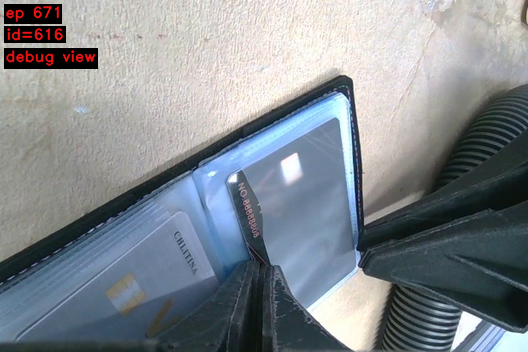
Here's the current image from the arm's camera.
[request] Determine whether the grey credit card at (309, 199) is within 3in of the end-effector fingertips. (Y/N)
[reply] Y
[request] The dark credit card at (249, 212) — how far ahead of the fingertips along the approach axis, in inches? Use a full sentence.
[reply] In the pointing direction, the distance still to close between the jaws and the dark credit card at (249, 212) is 0.3in.
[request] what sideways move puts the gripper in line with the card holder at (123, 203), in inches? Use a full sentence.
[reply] The left-right offset of the card holder at (123, 203) with respect to the end effector is 1.5in to the left.
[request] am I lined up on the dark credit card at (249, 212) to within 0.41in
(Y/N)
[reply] N
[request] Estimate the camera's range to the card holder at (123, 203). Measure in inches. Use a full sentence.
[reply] The depth of the card holder at (123, 203) is 4.2in.
